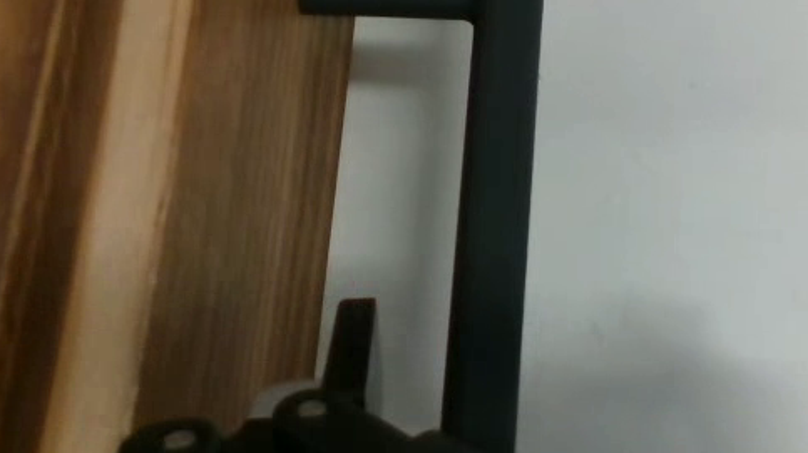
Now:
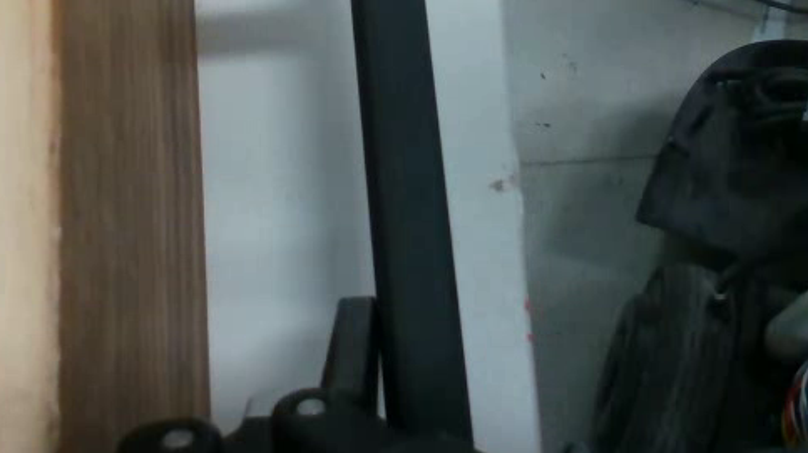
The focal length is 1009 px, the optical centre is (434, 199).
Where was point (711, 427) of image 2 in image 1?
out of view
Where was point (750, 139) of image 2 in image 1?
out of view
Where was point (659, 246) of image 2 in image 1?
out of view
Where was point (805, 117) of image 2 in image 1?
out of view
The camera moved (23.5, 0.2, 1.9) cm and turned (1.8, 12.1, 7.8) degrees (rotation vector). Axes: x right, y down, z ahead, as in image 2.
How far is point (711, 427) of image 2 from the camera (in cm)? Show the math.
In image 1: out of view, so can't triangulate
Depth by eye ≈ 63.7 cm
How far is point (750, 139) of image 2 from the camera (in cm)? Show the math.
In image 1: out of view, so can't triangulate
Depth by eye ≈ 71.2 cm
